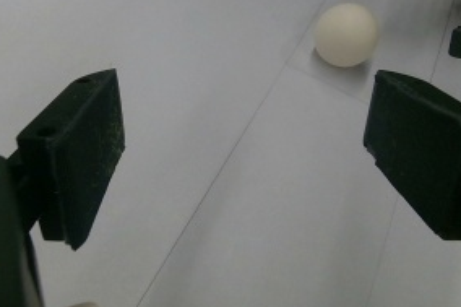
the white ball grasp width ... 3.7 centimeters
